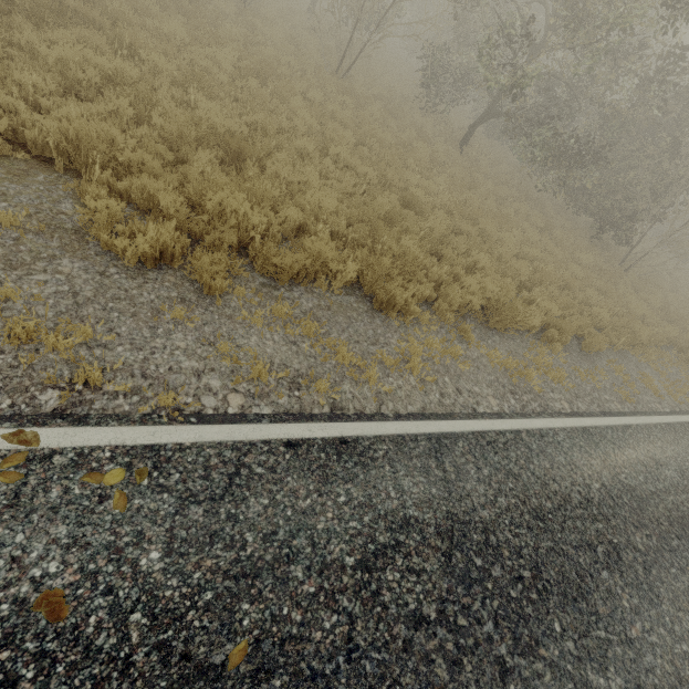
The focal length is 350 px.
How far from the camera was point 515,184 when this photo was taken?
17.0 meters

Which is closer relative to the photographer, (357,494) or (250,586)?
(250,586)

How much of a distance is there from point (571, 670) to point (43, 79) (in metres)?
9.98

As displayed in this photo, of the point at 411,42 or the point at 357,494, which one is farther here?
the point at 411,42

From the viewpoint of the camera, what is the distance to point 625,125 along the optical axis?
14641 mm

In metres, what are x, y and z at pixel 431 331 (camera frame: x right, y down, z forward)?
(1.51, -0.23, 6.11)

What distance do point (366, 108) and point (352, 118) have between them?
1.60 m

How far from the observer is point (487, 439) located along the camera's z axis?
4.73 meters

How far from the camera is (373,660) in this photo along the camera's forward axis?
2558 millimetres

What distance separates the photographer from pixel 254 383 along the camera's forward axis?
12.4ft

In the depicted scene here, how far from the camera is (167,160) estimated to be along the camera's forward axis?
545cm

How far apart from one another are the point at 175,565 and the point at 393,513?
1889 millimetres

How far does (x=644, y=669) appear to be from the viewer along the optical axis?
11.5 feet

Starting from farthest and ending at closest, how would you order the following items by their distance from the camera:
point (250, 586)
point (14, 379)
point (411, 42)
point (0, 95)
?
point (411, 42), point (0, 95), point (14, 379), point (250, 586)

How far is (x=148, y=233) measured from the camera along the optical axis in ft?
13.0

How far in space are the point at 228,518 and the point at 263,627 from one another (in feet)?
2.47

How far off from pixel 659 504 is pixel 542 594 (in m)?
3.51

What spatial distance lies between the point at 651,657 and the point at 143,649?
4.78 metres

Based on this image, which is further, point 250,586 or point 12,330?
point 12,330

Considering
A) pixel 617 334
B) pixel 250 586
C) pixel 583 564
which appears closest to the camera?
pixel 250 586

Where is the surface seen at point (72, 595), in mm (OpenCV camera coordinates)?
(-1616, 1492, 2118)

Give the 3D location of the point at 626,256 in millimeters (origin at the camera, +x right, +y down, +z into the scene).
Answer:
(12893, -4042, 16116)

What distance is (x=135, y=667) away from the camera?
2.04 meters
